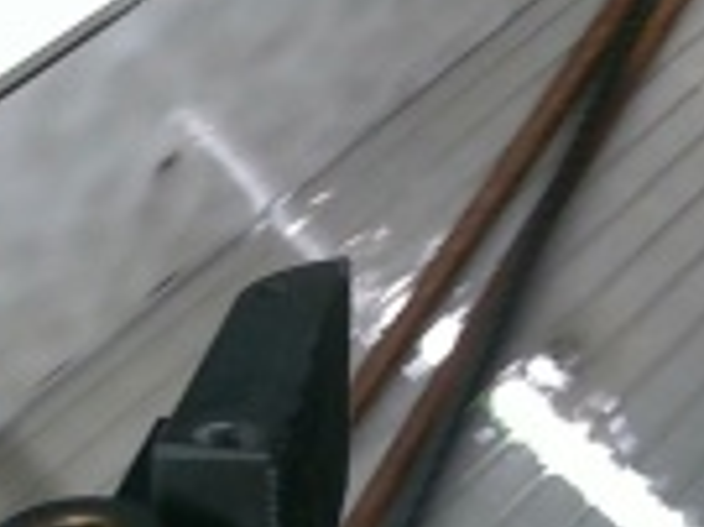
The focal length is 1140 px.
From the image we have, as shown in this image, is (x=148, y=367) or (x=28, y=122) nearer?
(x=28, y=122)

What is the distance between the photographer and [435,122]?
267 mm

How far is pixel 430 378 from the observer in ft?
0.762

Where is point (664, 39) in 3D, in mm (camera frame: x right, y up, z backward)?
(76, 54, -268)

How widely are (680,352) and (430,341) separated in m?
0.051

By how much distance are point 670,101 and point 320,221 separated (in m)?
0.085

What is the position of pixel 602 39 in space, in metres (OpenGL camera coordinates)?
(0.060, 0.053, -0.264)

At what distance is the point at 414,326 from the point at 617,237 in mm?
48

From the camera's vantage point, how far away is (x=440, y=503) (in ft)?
0.719

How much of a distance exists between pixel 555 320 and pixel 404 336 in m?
0.032

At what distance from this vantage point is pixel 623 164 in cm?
25.2

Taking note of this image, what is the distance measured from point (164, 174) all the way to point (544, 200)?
8.2cm

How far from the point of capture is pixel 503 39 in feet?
0.909

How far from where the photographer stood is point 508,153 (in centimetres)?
25.5

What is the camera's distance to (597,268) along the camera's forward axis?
0.239 meters

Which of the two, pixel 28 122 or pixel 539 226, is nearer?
pixel 28 122

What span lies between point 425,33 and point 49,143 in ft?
0.309

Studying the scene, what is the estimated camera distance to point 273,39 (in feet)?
0.759

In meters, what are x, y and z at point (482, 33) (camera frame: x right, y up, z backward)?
(0.032, 0.056, -0.277)

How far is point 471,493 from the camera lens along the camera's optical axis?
0.219 metres
